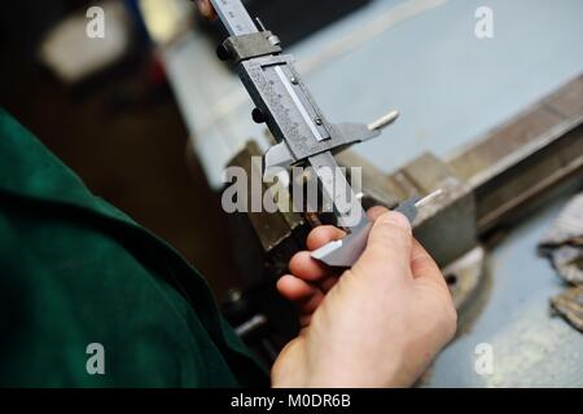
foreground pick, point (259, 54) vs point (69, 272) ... point (69, 272)
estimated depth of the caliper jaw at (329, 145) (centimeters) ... 38.9
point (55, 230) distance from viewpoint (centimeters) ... 32.2
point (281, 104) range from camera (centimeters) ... 38.5
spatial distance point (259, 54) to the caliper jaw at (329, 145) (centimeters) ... 6.8
